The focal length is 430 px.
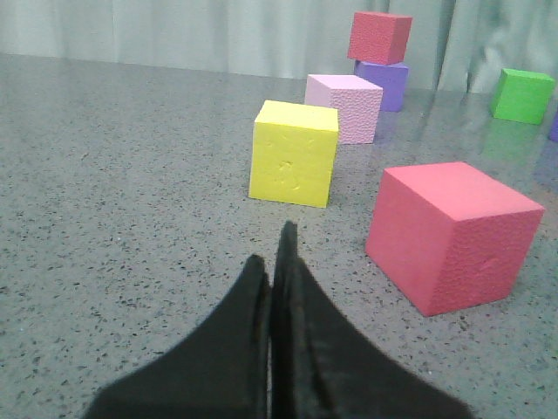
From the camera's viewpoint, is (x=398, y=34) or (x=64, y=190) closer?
(x=64, y=190)

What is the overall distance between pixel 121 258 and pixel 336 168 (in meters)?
0.218

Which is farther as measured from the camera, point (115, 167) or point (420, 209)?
point (115, 167)

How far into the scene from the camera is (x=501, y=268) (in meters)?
0.232

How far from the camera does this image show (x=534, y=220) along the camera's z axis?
22.2cm

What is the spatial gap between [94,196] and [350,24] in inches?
21.54

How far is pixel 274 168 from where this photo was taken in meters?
0.314

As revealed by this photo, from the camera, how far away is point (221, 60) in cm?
72.5

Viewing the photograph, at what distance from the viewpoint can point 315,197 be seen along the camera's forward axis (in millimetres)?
321

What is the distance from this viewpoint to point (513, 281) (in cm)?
24.2

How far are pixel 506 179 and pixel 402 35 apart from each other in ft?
0.877

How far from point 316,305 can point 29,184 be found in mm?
296

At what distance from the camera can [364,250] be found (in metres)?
0.277

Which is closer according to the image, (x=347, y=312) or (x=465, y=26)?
(x=347, y=312)

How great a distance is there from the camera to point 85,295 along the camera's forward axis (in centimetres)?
21.8

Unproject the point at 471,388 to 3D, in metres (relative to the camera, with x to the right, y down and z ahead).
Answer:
(0.084, 0.086, 0.188)

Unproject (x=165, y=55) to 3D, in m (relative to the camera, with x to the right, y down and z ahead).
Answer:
(-0.191, -0.224, 0.716)

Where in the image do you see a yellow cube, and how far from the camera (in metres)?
(292, 152), 0.307 metres
